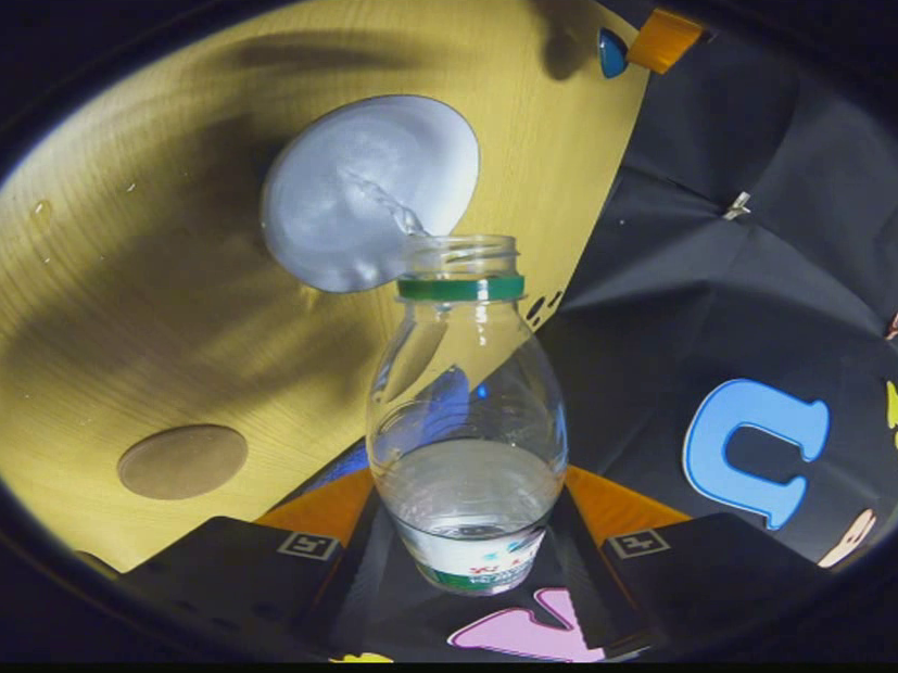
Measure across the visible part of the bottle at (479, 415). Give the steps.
True size ≈ 5.9 cm
Edge pixels: (367, 415), (564, 415)
Size in the image = 564 − 367 = 197 px
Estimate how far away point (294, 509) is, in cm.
10.1
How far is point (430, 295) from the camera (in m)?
0.090
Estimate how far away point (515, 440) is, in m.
0.098
